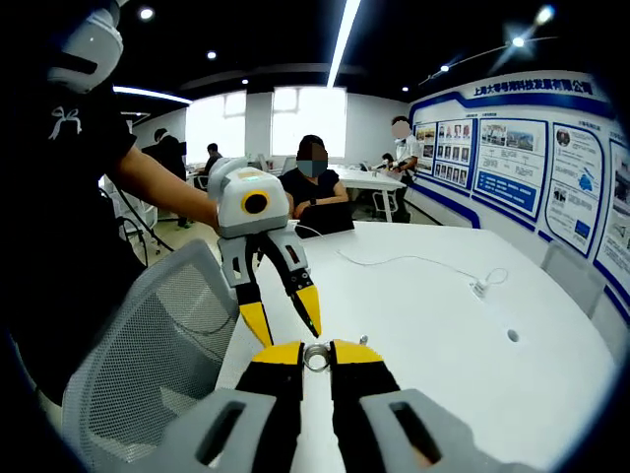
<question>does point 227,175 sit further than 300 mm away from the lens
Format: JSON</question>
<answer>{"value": false}</answer>
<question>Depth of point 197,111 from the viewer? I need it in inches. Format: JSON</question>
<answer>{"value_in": 147.6}</answer>
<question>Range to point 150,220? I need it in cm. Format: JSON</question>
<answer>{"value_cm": 174.7}</answer>
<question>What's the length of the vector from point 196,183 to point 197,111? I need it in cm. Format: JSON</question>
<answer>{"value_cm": 233.1}</answer>
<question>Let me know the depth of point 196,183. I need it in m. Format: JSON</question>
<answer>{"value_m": 3.319}</answer>
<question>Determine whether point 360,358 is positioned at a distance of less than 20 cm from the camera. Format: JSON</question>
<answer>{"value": true}</answer>
